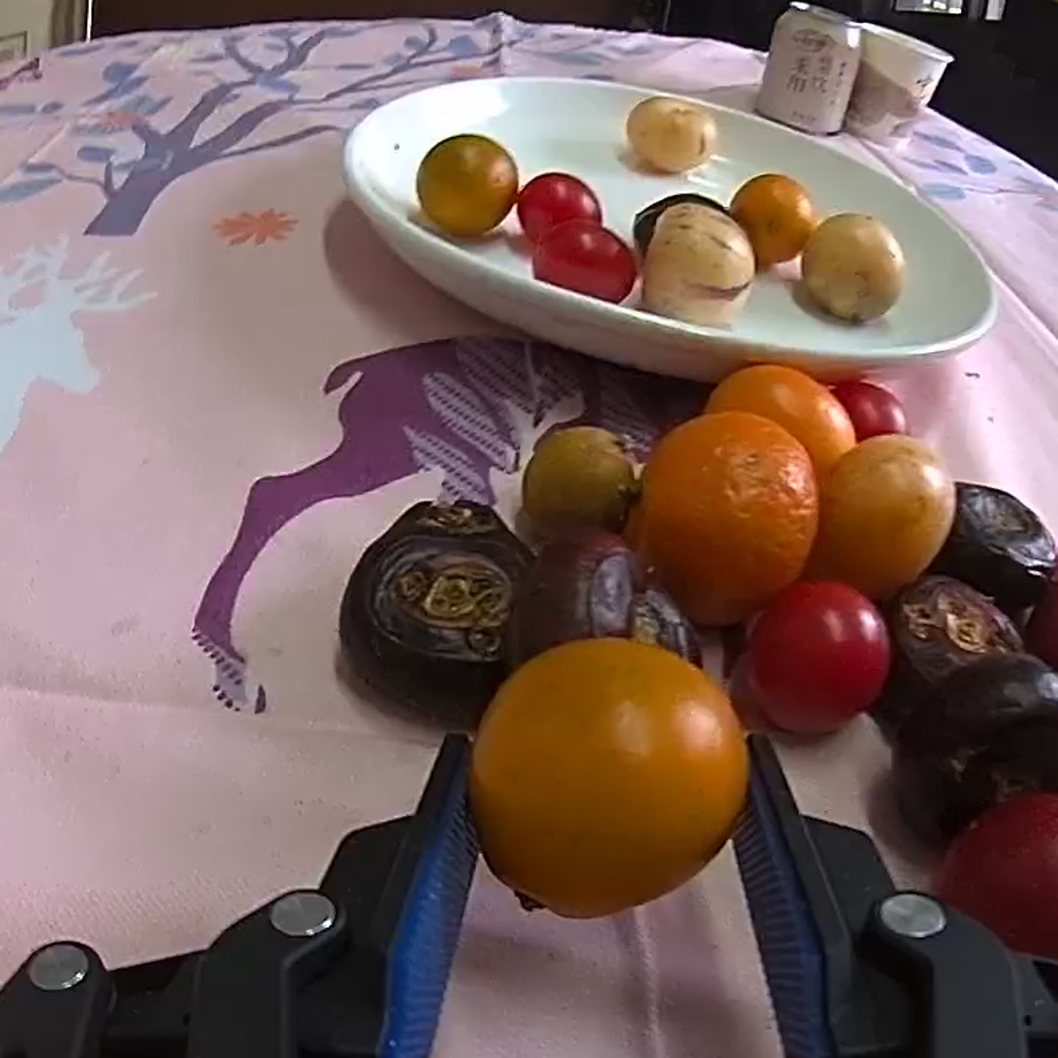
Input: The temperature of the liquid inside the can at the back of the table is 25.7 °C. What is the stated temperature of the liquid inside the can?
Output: The stated temperature of the liquid inside the can is 25.7 °C.
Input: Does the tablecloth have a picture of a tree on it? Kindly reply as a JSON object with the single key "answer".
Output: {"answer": "yes"}
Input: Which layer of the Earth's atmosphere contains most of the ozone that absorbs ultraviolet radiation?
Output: Most of the Earth's ozone is found in the stratosphere.
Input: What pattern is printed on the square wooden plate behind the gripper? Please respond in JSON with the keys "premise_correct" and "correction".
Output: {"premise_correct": false, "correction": "The plate is not square or wooden; it is a plain white, rounded dish."}
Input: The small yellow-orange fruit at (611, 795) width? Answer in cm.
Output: approx. 3.6 cm
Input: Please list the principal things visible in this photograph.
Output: Gripper, assorted round produce, dish, can, cup, patterned tablecloth
